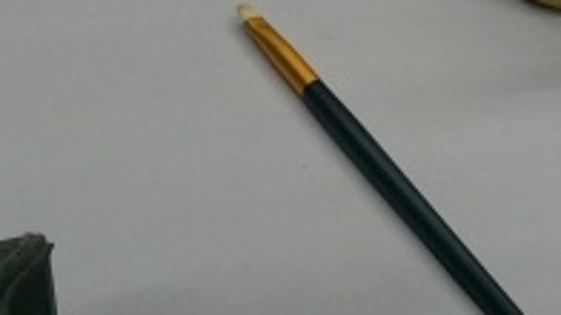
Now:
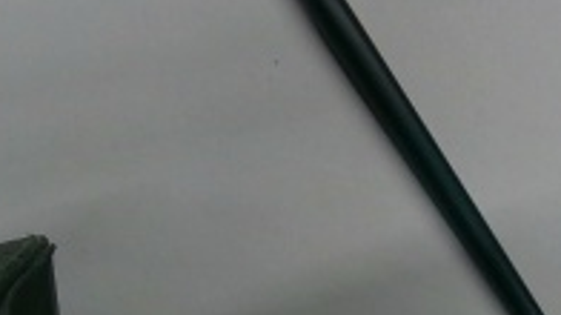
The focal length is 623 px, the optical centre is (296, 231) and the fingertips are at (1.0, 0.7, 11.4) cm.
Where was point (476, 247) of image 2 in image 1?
[490, 304]
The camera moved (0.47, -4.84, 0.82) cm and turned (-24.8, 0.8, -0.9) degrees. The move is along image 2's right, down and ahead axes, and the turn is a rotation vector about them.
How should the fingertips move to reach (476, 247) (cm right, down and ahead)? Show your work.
Match in image 1: (490, 304)
Lens distortion: small
Without the rotation = (490, 304) rotated by (24.8, -0.8, 0.9) degrees = (490, 31)
Parallax in y = 31 − 247 = -216 px
Pixels from centre = 31 − 231 = -200 px
Depth = (focal length × move down − pixels from centre × move ahead) / parallax = (623 × (-4.84) − (-200) × 0.82) / (-216) = (-3015.32 − (-164)) / (-216) = -2851.32 / (-216) = 13.2 cm
Right of the camera = (x − centre x) × depth / focal length = (476 − 296) × 13.2 / 623 = 3.8 cm
Down from the camera = (y − centre y) × depth / focal length = (247 − 231) × 13.2 / 623 = 0.3 cm
Offset = (right, down, depth) − fingertips = (3.8, 0.3, 13.2) − (1.0, 0.7, 11.4) = (2.8, -0.4, 1.8) cm
Is that point where the fingertips would close? no
